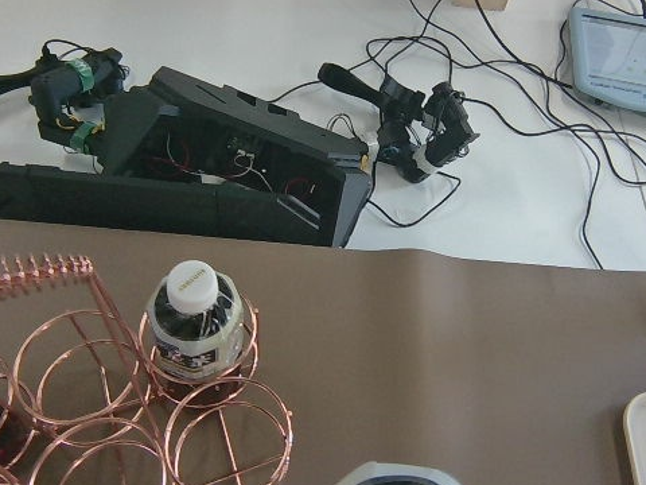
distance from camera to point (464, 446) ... 57 cm
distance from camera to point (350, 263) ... 65 cm
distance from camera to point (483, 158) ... 89 cm
